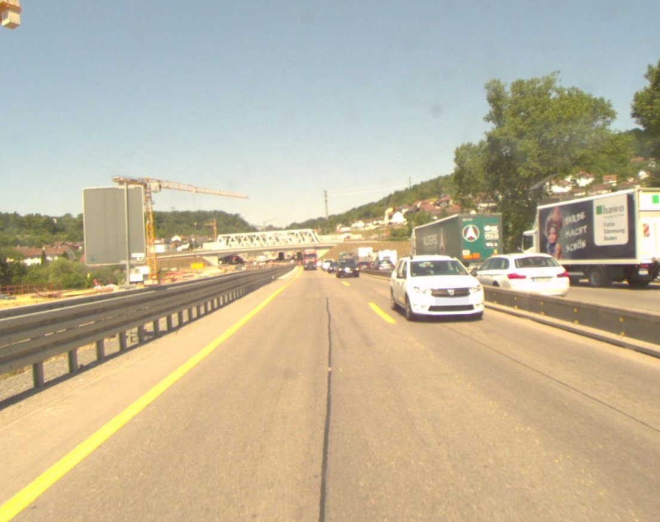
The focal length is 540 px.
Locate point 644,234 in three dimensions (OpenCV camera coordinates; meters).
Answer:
(10.82, -0.91, 18.92)

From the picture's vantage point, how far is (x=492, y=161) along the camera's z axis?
6902 centimetres

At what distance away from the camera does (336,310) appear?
16843mm

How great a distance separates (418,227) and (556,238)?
20.9m

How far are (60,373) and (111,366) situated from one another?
2.57 ft

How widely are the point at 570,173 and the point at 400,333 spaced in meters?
58.5

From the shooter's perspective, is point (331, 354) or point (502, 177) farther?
point (502, 177)

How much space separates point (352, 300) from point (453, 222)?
15.3 meters

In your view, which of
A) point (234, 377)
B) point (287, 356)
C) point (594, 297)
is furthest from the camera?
point (594, 297)

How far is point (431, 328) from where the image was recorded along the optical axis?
12.1 meters

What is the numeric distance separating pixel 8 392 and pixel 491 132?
2523 inches

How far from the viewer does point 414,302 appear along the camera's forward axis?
44.5ft

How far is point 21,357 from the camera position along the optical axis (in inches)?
258

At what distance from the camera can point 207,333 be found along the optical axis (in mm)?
12654

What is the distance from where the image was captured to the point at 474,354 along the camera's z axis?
889cm

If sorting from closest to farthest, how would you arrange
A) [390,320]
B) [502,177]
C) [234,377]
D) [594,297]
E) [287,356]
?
[234,377]
[287,356]
[390,320]
[594,297]
[502,177]

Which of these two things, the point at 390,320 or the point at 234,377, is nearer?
the point at 234,377

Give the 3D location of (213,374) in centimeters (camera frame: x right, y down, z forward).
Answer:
(-175, 169, 806)

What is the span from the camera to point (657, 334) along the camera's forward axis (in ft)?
24.5

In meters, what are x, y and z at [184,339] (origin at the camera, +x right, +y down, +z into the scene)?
(-3.21, 1.72, 11.86)

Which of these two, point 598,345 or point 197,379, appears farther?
point 598,345

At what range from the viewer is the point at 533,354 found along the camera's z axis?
8.85 meters

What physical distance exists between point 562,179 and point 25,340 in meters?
64.2
